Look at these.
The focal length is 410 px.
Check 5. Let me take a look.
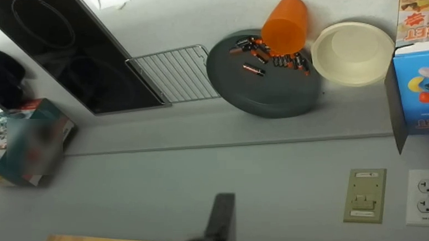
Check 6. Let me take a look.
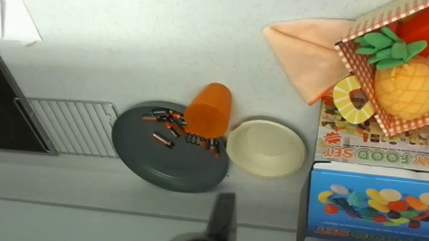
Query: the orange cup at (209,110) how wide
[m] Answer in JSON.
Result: {"estimate_m": 0.102}
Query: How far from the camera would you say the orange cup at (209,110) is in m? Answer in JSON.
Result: {"estimate_m": 0.687}
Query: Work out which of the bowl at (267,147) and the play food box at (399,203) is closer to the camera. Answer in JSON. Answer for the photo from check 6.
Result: {"estimate": "play food box"}
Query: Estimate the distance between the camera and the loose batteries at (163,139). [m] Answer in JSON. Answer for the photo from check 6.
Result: {"estimate_m": 0.850}
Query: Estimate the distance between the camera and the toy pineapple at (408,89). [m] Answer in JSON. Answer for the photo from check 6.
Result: {"estimate_m": 0.546}
